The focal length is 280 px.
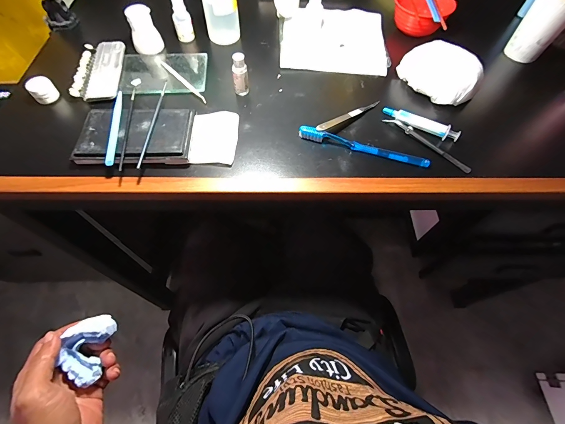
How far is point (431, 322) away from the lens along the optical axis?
1078 mm

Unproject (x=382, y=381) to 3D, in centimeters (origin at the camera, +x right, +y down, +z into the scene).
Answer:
(13.3, 22.6, 37.8)

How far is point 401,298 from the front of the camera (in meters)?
1.124

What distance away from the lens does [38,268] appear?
0.928m

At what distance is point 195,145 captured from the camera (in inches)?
16.18

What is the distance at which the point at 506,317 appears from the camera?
1004 mm

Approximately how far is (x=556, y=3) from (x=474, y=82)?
0.591 feet

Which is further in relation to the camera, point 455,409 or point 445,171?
point 455,409

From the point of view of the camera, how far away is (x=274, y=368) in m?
0.384

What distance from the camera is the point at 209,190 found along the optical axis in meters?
0.374

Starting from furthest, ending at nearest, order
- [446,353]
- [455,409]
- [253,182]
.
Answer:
1. [446,353]
2. [455,409]
3. [253,182]

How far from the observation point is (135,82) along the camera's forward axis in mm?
469

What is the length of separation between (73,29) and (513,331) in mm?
1515

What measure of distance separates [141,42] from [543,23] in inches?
26.72

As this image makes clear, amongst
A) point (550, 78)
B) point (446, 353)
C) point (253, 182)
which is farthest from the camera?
point (446, 353)

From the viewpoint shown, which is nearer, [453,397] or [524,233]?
[524,233]

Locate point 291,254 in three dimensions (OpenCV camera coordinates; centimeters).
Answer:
(1.9, 8.8, 59.6)

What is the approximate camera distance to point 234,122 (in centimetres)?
42.6

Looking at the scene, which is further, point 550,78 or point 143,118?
point 550,78

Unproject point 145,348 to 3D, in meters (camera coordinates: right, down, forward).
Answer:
(-0.477, 0.477, 0.991)

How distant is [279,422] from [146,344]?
93.0 cm

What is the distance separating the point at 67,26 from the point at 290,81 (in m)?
0.454

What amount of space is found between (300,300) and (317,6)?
1.875ft
